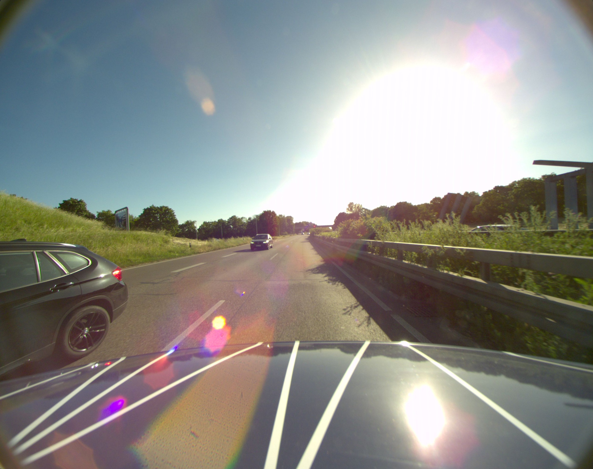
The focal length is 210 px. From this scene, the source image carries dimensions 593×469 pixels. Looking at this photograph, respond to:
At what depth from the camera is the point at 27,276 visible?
3.22 m

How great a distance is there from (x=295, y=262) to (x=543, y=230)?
9.56 meters

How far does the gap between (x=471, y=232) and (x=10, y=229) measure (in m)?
26.4

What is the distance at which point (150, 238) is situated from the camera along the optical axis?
64.4 feet

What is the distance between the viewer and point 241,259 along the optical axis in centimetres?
1435

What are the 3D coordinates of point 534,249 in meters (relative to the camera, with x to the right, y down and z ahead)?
(4.13, 0.22, 3.63)

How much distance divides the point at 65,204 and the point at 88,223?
6160 centimetres

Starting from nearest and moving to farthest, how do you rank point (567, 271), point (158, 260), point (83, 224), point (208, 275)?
point (567, 271), point (208, 275), point (158, 260), point (83, 224)

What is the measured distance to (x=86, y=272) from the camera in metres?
3.02

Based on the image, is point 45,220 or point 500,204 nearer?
point 45,220

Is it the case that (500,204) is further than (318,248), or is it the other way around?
(500,204)

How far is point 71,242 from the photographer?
12.6 m

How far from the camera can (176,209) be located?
77.3 metres

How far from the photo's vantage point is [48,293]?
2.46 meters

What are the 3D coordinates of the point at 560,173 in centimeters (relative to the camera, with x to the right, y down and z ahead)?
(4808, -1152, 3806)

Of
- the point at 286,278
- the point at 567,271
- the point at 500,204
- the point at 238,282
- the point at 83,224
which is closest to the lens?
the point at 567,271

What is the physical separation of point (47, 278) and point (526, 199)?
103 metres

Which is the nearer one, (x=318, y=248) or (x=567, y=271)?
(x=567, y=271)

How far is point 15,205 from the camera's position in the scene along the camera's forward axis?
18551mm

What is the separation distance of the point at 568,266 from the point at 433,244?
9.67 feet

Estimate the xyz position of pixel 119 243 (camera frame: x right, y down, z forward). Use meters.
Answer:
(-12.33, 0.44, 14.39)

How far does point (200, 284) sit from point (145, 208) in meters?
80.1

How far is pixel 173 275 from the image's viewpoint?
907cm
